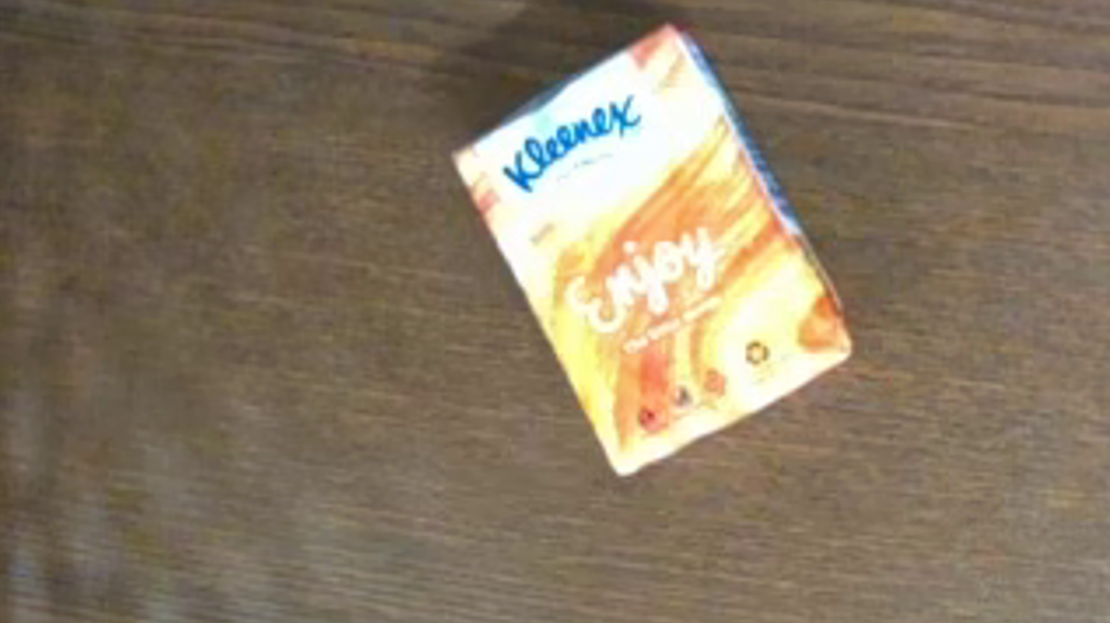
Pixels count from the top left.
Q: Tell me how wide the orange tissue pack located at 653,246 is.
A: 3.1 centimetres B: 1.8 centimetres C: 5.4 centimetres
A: C
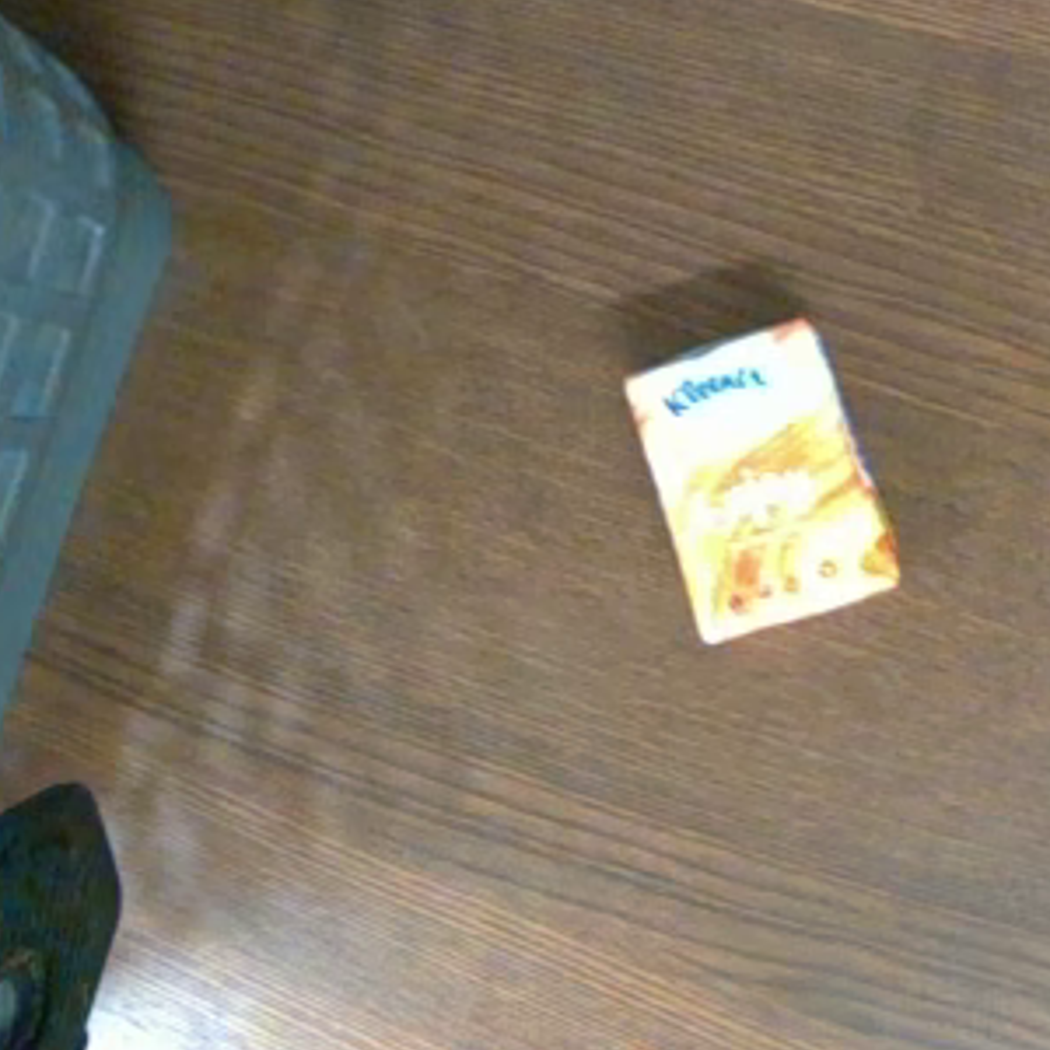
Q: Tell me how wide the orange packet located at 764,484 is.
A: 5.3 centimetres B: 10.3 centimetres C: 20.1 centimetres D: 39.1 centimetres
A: A
